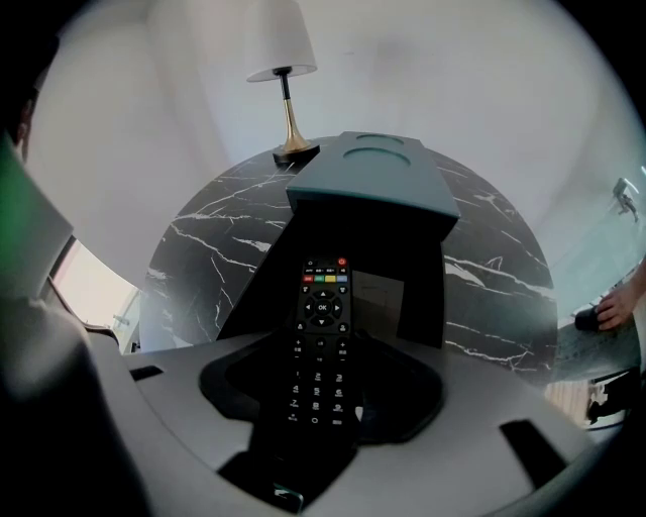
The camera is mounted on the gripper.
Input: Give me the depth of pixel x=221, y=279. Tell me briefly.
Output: It's about 0.16 m away.
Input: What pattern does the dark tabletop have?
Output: White marble-like veins
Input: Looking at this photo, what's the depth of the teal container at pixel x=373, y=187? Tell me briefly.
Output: The depth is 0.12 m.
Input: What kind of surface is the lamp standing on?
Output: A round black marble-look tabletop
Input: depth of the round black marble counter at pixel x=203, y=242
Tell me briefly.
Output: Somewhere near 0.20 m.
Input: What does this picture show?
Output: A gripper holds a black remote control in front of a grey-blue box and a lamp on a round, dark marble-patterned table.
